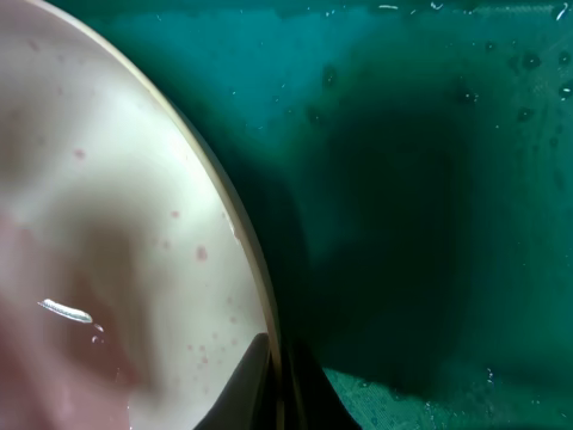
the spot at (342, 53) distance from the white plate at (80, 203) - 4 inches
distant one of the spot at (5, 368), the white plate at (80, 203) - The spot at (5, 368)
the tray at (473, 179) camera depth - 3 inches
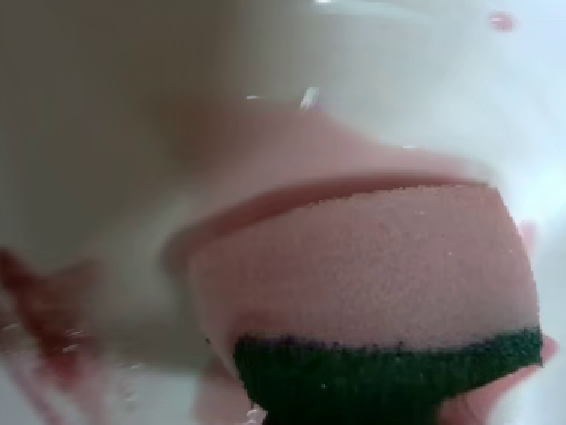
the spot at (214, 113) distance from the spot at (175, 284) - 1 inch
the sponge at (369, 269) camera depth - 3 inches
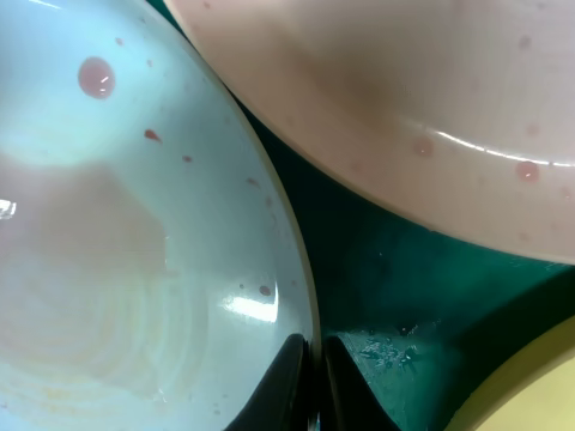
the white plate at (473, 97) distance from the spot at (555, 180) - 1 inch
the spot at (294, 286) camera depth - 4 inches
